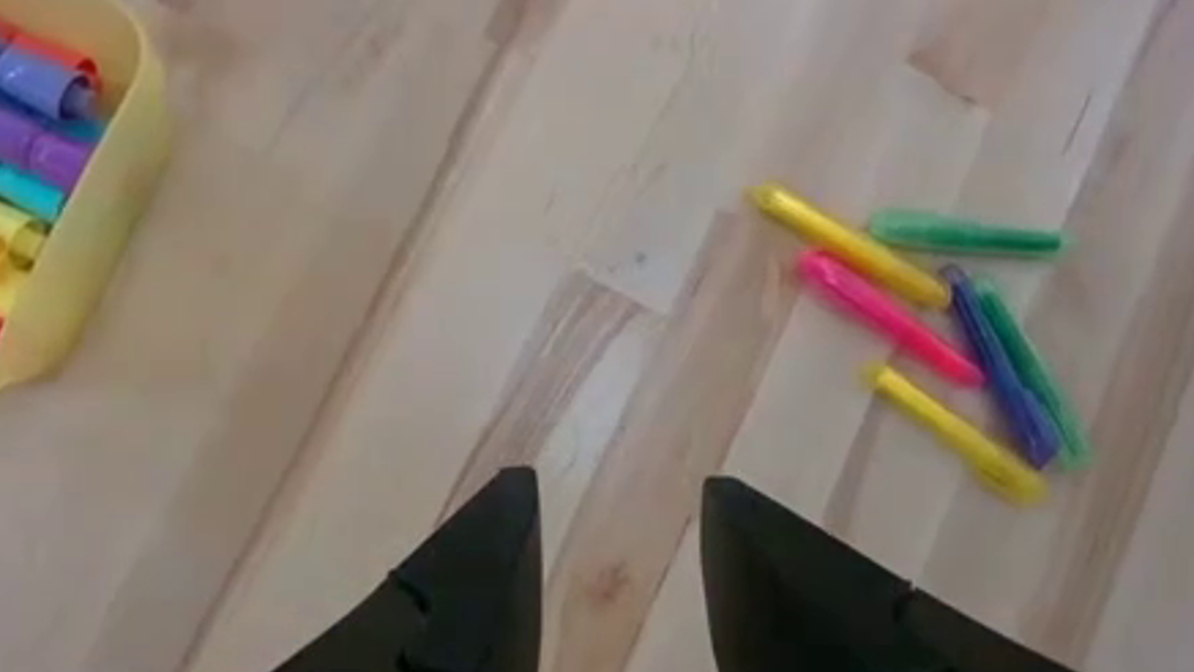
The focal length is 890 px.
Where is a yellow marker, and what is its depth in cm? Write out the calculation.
Location: (807, 222)
Edge pixels: (752, 188), (947, 304)
Size in the image = sqrt((947 - 752)^2 + (304 - 188)^2) = 227 px
Actual size: about 8.9 cm
Distance from the camera = focal length * actual size / size in the image = 890 * 8.9 / 227 = 34.9 cm
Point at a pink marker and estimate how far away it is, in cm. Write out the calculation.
Location: (851, 293)
Edge pixels: (802, 259), (981, 384)
Size in the image = sqrt((981 - 802)^2 + (384 - 259)^2) = 218 px
Actual size: about 8.6 cm
Distance from the camera = focal length * actual size / size in the image = 890 * 8.6 / 218 = 35.1 cm
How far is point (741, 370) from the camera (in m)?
0.337
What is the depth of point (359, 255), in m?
0.320
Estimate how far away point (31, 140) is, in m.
0.277
